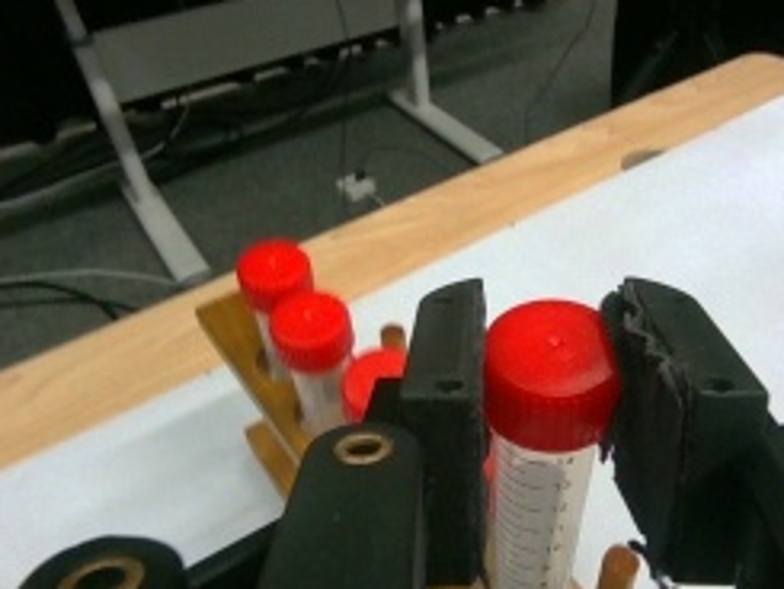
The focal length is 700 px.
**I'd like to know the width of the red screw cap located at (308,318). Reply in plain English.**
Best guess: 2.0 centimetres.

